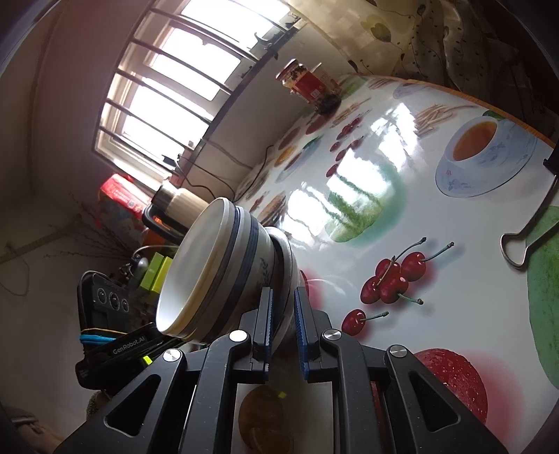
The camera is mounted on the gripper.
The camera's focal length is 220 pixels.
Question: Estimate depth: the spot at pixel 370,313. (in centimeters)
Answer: 11.9 cm

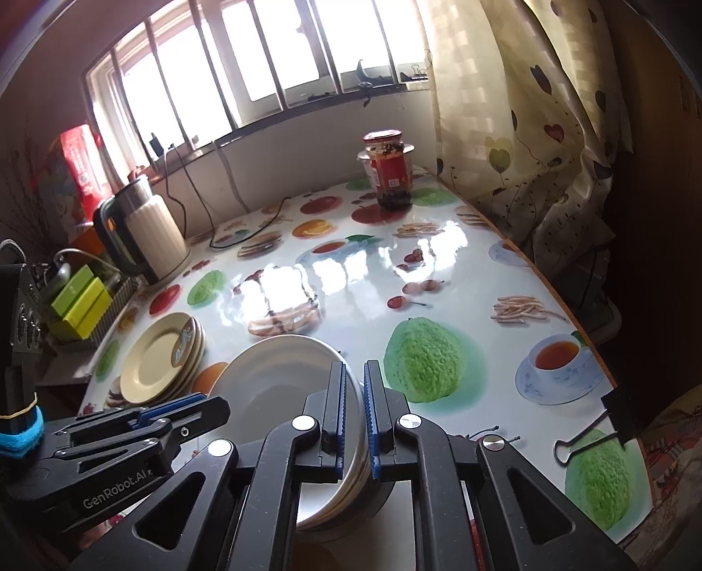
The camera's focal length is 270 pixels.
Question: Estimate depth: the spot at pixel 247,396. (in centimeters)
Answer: 15.7 cm

